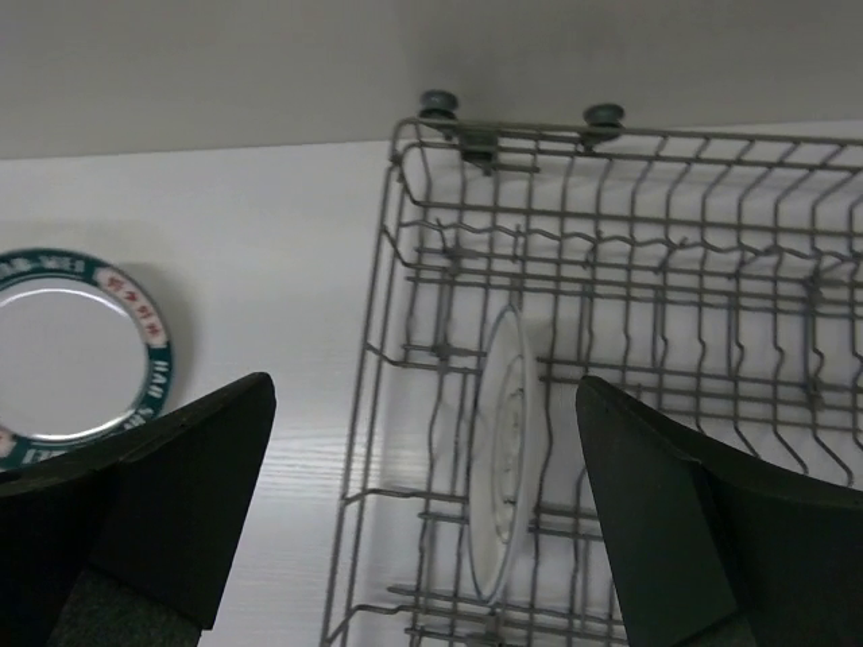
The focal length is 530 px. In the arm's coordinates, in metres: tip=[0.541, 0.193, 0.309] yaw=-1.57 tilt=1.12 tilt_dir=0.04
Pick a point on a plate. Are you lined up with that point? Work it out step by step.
Plate: at (85, 343)
Going straight down, the gripper lands at: (472, 430)
Gap right in the image ≈ -0.333 m
Gap up in the image ≈ 0.074 m
Image right, in the arm's axes = (cos(yaw), sin(yaw)) = (cos(-1.57), sin(-1.57)) = (0.001, -1.000)
Image up, in the arm's axes = (-sin(yaw), cos(yaw)) = (1.000, 0.001)
Move = gap right * image right + gap up * image up = -0.333 * (0.001, -1.000) + 0.074 * (1.000, 0.001) = (0.074, 0.333) m
Target = tip + move = (0.541, 0.193) + (0.074, 0.333) = (0.615, 0.526) m
Length of the move = sqrt(0.074^2 + 0.333^2) = 0.341 m
Lined up (within 0.02 m)? 0.341 >= 0.02, so no
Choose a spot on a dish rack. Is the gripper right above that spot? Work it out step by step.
Dish rack: at (678, 266)
Going straight down, the gripper lands at: (472, 430)
Gap right in the image ≈ 0.172 m
Gap up in the image ≈ 0.131 m
Image right, in the arm's axes = (cos(yaw), sin(yaw)) = (cos(-1.57), sin(-1.57)) = (0.001, -1.000)
Image up, in the arm's axes = (-sin(yaw), cos(yaw)) = (1.000, 0.001)
Move = gap right * image right + gap up * image up = 0.172 * (0.001, -1.000) + 0.131 * (1.000, 0.001) = (0.131, -0.172) m
Target = tip + move = (0.541, 0.193) + (0.131, -0.172) = (0.672, 0.021) m
Length of the move = sqrt(0.131^2 + (-0.172)^2) = 0.216 m
Lined up (within 0.02 m)? 0.216 >= 0.02, so no
